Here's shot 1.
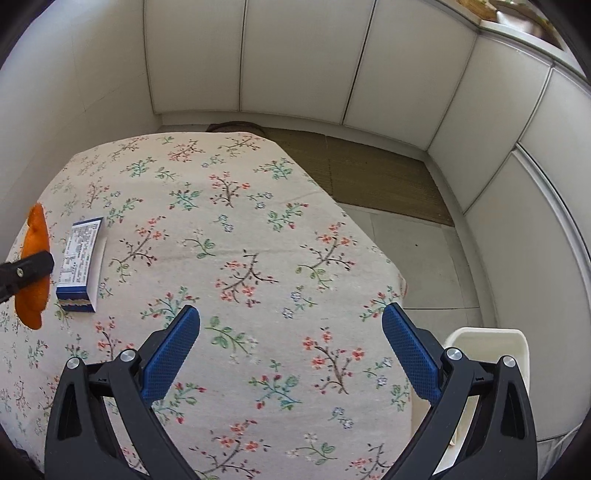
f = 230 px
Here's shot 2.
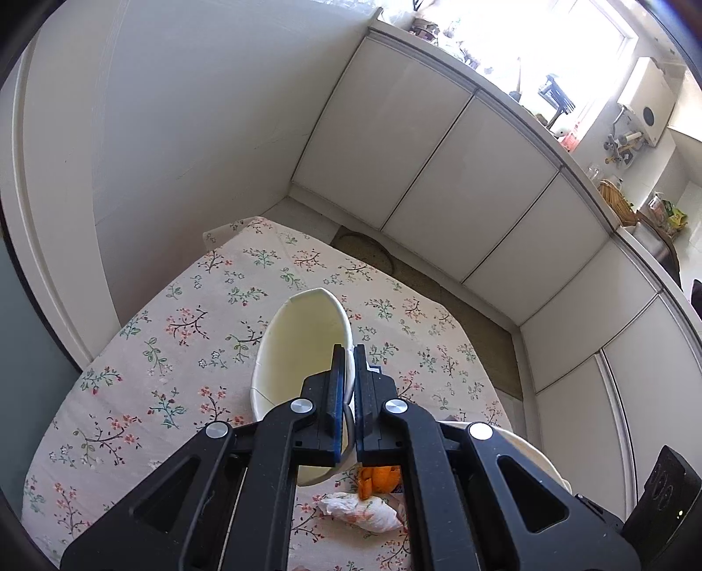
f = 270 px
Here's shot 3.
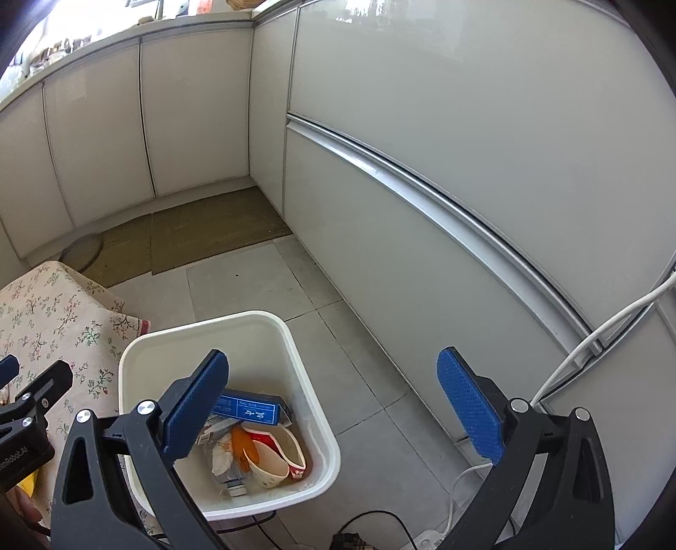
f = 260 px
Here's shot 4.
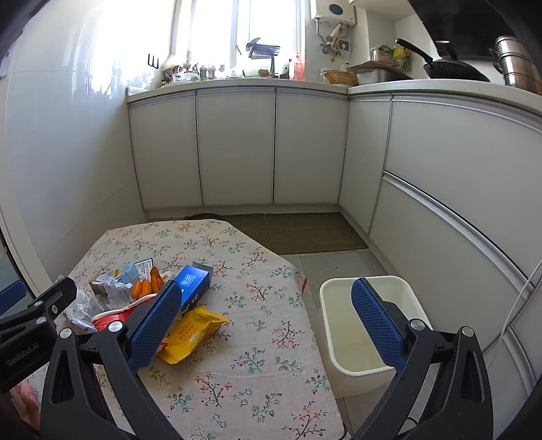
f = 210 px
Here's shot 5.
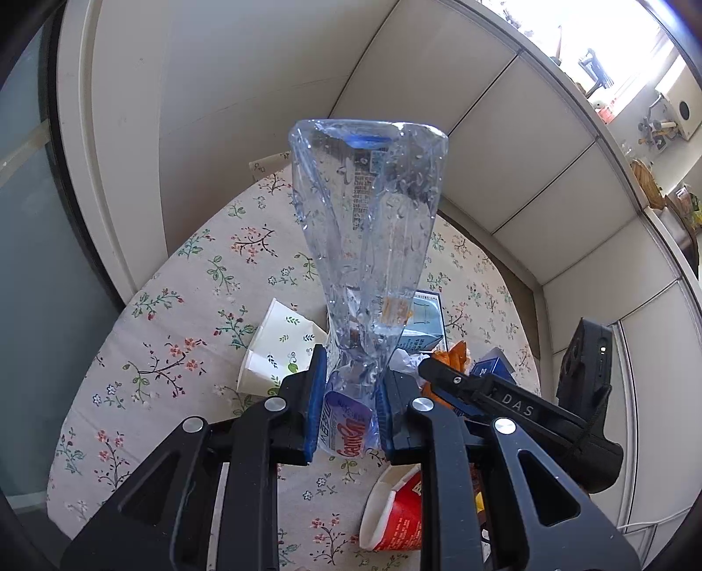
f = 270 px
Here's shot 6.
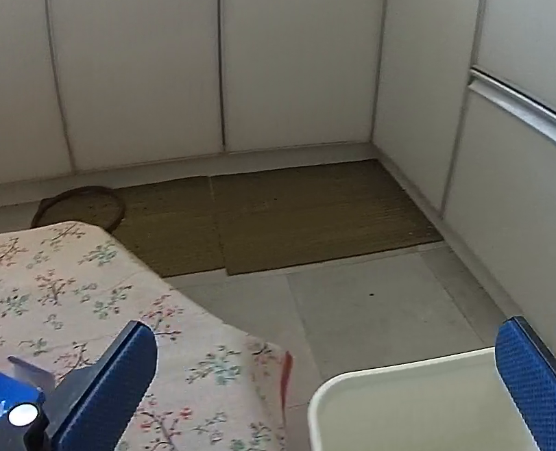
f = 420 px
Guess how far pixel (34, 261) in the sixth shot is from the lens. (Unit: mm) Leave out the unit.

454

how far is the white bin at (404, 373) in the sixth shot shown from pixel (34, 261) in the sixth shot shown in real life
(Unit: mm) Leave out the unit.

430

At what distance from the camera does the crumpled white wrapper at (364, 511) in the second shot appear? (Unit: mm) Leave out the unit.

192

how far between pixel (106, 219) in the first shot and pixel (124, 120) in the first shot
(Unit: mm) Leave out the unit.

657

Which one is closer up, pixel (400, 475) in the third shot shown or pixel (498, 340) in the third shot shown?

pixel (498, 340) in the third shot shown

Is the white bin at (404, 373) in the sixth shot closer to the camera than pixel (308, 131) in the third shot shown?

Yes.

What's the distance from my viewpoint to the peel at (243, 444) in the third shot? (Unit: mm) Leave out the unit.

341

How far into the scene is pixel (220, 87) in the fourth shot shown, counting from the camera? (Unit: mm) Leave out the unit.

840

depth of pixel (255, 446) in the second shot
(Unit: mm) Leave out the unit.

58

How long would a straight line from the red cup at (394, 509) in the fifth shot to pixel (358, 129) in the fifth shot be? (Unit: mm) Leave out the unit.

268

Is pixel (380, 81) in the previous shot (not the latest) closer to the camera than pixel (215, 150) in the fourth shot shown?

Yes.

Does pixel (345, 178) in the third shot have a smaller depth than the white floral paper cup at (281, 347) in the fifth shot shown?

No.

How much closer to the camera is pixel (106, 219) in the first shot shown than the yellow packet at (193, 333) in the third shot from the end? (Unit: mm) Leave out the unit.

77

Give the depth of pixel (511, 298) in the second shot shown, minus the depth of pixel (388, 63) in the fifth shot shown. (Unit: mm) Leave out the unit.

369

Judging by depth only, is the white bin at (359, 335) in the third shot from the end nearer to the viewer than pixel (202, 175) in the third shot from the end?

Yes.

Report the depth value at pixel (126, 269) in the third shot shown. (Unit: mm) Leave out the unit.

648

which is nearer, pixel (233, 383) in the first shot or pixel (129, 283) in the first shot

pixel (233, 383) in the first shot

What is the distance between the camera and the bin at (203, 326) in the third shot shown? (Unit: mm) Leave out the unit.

281

